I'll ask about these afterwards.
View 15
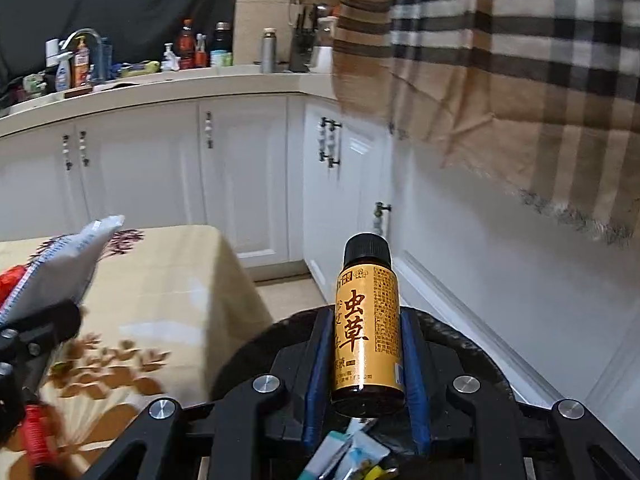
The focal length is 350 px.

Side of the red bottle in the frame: left.
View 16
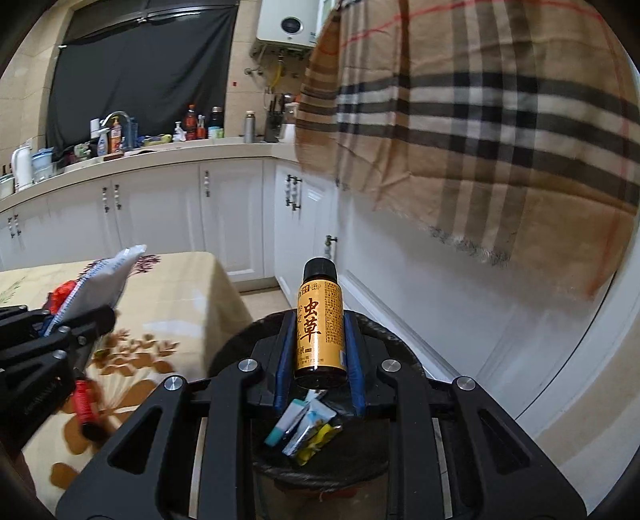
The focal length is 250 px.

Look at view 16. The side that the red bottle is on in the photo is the left.
